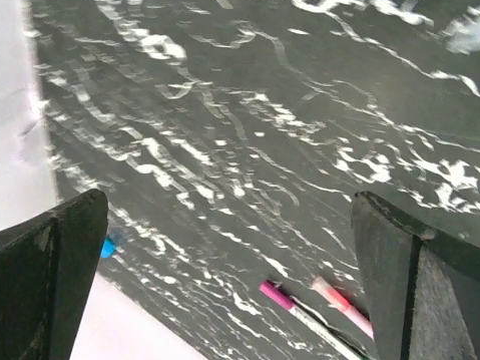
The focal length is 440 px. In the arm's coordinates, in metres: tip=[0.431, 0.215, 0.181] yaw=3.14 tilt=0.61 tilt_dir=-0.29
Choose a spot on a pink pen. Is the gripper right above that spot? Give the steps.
Pink pen: at (322, 286)
Going straight down, the gripper lands at: (390, 26)
Error right in the image ≈ -0.007 m
Error up in the image ≈ -0.270 m
Image right, in the arm's axes = (cos(yaw), sin(yaw)) = (cos(3.14), sin(3.14)) = (-1.000, 0.002)
Image up, in the arm's axes = (-sin(yaw), cos(yaw)) = (-0.002, -1.000)
Move = error right · image right + error up · image up = -0.007 · (-1.000, 0.002) + (-0.270) · (-0.002, -1.000) = (0.008, 0.270) m
New position = tip + move = (0.431, 0.215) + (0.008, 0.270) = (0.439, 0.485) m
Distance to move = √(0.008² + 0.270²) = 0.270 m
Lined up (within 0.02 m)? 0.270 ≥ 0.02, so no
